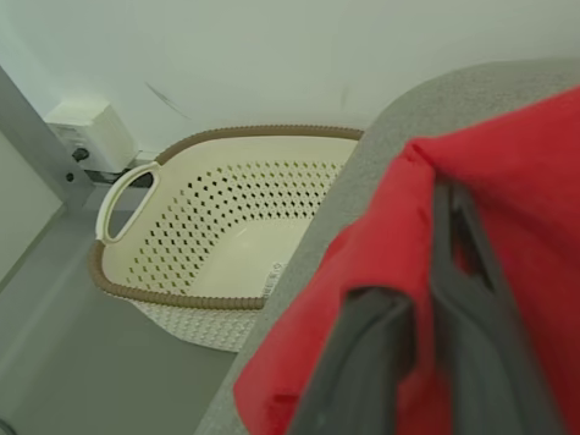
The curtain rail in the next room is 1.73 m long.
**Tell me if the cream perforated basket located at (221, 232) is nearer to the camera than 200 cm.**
yes

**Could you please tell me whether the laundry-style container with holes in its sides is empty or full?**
It looks empty in the part that can be seen.

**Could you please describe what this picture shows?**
A blurry dark gripper is near some bright red fabric on a grey surface, with a cream perforated basket with brown trim beside it against a pale wall.

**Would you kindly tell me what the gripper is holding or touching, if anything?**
The gripper appears to be touching a piece of red fabric.

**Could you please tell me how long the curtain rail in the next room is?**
1.73 m

